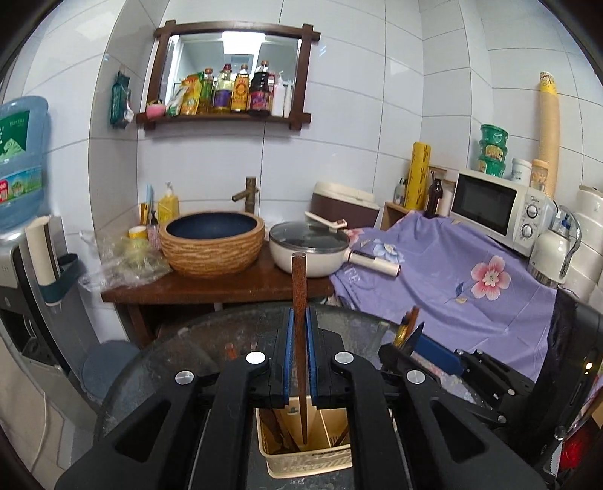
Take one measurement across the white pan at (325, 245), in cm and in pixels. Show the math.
Physical span ~ 16.9 cm
Opposite edges: (334, 223), (334, 271)
Span in the image = 271 - 223 = 48 px
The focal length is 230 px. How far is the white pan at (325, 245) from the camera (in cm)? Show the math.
Distance = focal length * physical span / span in the image = 230 * 16.9 / 48 = 81.0 cm
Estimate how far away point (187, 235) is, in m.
0.830
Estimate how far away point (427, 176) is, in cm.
101.1
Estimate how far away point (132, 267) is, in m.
0.618
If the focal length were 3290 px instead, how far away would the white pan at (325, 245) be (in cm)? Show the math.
Distance = focal length * physical span / span in the image = 3290 * 16.9 / 48 = 1158.4 cm
